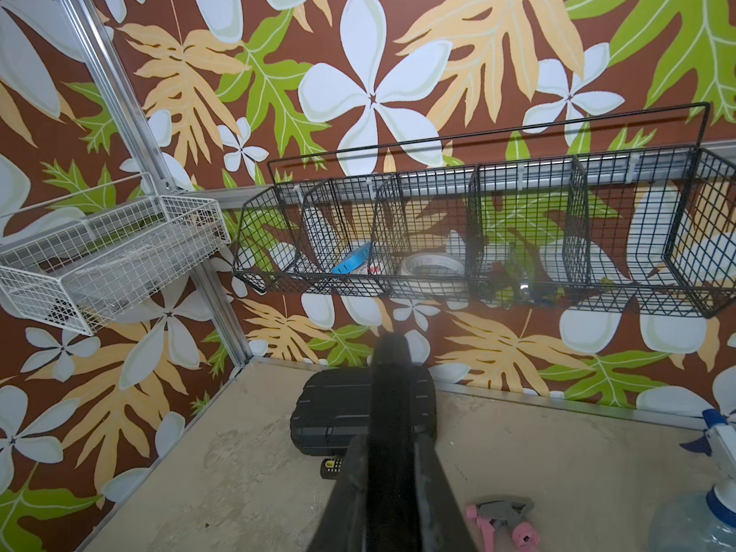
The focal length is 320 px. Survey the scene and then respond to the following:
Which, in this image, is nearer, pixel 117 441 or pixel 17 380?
pixel 17 380

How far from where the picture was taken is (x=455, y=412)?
1.893 ft

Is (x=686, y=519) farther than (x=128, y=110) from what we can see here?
No

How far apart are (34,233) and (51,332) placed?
144mm

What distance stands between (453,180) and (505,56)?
0.467ft

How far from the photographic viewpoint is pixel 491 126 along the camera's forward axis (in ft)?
1.325

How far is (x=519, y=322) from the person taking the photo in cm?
53.3

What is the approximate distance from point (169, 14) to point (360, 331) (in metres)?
0.589

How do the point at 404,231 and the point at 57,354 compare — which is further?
the point at 57,354

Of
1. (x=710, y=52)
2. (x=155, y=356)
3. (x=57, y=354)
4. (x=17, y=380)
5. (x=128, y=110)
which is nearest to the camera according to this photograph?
(x=710, y=52)

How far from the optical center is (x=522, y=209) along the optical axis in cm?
43.9

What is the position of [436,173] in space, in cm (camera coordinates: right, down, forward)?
(9.4, -13.1, 42.9)

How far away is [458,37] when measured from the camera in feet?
1.222

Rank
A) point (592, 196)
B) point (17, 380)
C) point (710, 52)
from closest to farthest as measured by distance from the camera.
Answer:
1. point (710, 52)
2. point (592, 196)
3. point (17, 380)

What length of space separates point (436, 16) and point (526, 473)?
591 mm

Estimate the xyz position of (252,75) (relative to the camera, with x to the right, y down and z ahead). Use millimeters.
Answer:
(-174, -285, 496)

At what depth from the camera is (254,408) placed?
69.3 cm

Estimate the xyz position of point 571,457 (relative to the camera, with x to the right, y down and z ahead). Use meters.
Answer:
(0.312, 0.257, 0.467)

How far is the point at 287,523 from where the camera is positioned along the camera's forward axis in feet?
1.591

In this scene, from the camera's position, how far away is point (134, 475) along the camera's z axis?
64.9cm

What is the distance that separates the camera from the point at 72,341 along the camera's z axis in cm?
55.7

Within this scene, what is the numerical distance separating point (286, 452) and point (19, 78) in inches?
26.54

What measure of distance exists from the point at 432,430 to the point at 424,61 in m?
0.495
